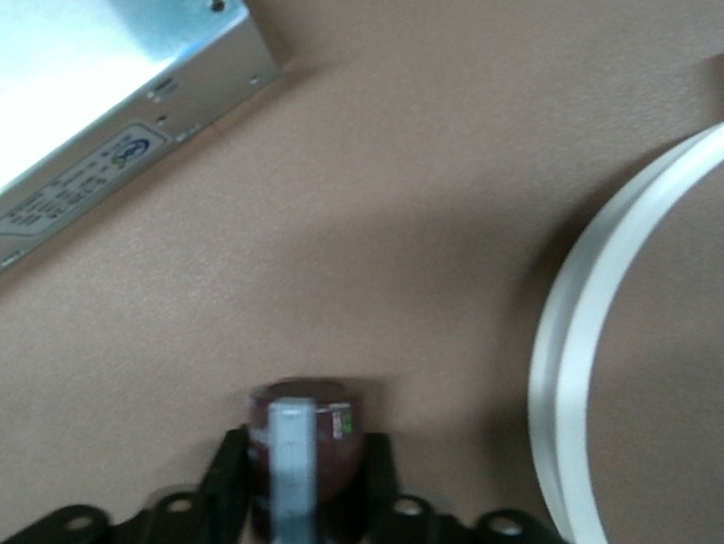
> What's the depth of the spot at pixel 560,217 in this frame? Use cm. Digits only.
15.5
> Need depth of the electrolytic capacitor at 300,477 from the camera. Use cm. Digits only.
13.2
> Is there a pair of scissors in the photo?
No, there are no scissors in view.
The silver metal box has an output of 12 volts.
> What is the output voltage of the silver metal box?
12 volts
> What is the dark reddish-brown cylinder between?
The cylinder is between the black gripper fingers.
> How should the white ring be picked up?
Grip its rim gently.
